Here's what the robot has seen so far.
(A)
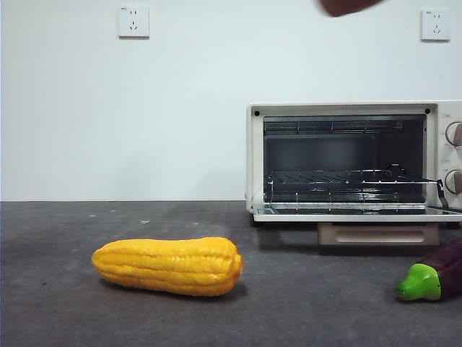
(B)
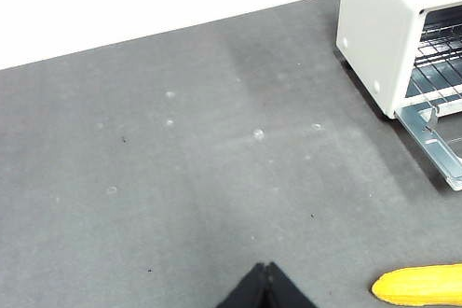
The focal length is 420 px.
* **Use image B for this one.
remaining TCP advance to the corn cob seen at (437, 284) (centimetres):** 28
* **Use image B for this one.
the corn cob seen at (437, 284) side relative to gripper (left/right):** right
